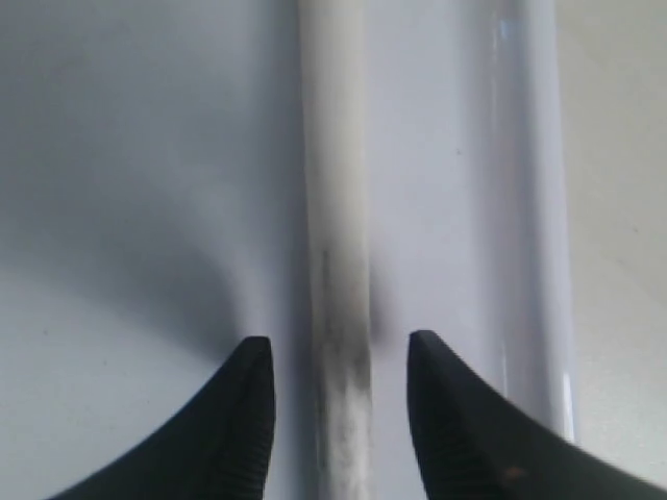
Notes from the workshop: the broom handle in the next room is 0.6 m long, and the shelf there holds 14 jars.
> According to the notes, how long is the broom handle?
The broom handle is 0.6 m long.
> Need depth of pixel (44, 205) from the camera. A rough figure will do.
12 cm, roughly.
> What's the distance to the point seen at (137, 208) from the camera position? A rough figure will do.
About 12 cm from the camera.
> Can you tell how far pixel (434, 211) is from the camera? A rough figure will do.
That's 13 cm.
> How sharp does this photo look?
It looks rather soft and blurry, with little fine detail.
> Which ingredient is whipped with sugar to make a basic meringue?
Egg whites
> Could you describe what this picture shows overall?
Two dark gripper fingers reach in from the bottom edge, on either side of a long, pale, rod-like strip. The strip runs from the top to the bottom of the view over a smooth bluish-grey surface with a raised pale edge on the right. Beyond that edge is a plain beige surface.
